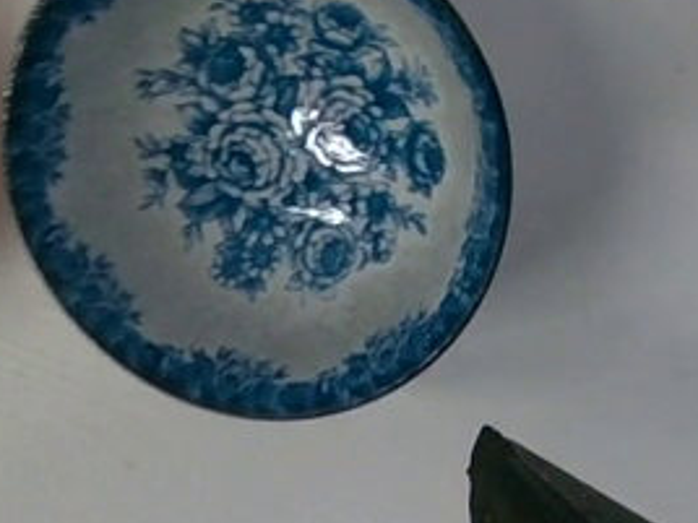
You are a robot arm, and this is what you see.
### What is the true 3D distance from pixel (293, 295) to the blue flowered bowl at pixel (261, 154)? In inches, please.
1.5 in

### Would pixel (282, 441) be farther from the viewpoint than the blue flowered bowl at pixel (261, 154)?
yep

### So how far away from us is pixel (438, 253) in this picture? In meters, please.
0.246 m

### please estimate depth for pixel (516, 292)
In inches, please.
11.1 in

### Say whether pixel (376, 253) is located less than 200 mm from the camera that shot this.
nope

